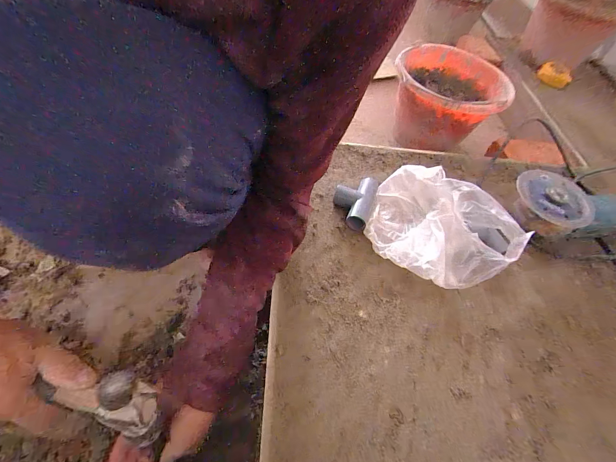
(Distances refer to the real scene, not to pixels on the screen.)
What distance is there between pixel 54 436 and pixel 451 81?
91.4 cm

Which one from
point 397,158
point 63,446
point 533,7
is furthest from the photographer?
point 533,7

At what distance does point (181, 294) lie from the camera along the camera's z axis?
424 millimetres

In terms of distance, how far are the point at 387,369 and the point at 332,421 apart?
77 mm

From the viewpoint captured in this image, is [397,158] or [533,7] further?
[533,7]

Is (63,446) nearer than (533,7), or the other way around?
(63,446)

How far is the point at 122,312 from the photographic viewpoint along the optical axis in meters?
0.40

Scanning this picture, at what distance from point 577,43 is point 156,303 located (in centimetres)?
100.6

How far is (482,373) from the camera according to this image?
1.040ft

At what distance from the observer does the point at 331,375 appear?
30.2 centimetres

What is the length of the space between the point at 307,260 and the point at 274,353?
12.2 cm

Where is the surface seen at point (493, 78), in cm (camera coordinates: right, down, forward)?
(38.1, -31.3, 59.1)

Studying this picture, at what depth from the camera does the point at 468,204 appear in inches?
14.07

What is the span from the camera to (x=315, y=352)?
1.026 feet

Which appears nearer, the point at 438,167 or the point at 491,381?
the point at 491,381

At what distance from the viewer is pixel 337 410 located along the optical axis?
11.21 inches

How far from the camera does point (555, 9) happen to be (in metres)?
0.71

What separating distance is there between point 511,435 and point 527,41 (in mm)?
899

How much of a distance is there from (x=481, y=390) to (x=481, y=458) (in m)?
0.06

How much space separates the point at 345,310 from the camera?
0.34 m

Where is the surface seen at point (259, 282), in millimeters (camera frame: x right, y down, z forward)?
(-57, 61, 345)

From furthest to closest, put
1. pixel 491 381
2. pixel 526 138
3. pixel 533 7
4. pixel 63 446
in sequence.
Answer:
pixel 533 7, pixel 526 138, pixel 63 446, pixel 491 381

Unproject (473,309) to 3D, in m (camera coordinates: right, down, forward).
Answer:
(0.205, 0.097, 0.358)
